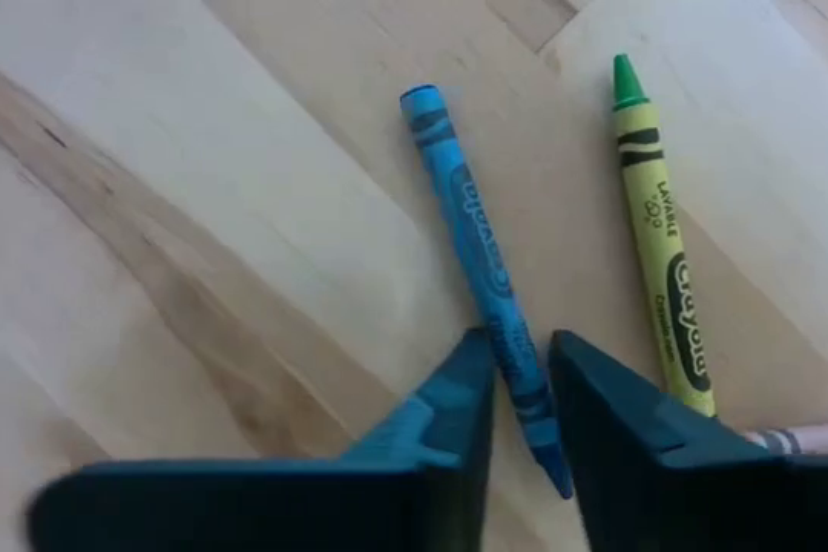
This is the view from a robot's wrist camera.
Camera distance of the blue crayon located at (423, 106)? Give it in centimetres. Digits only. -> 9.5
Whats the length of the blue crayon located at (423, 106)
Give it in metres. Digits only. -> 0.088
